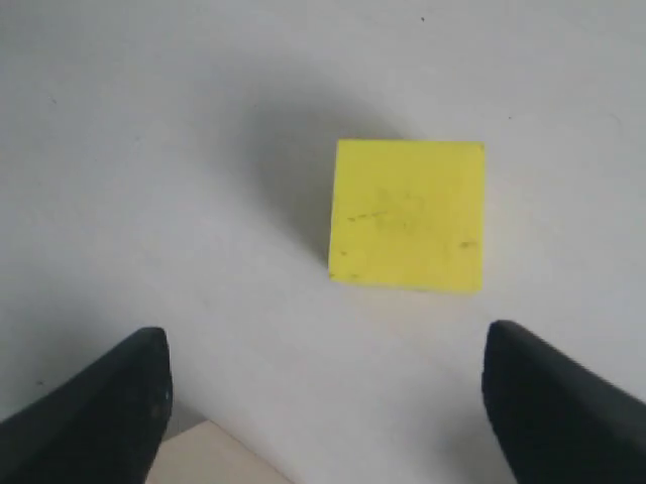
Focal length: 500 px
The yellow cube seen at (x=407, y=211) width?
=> 59 mm
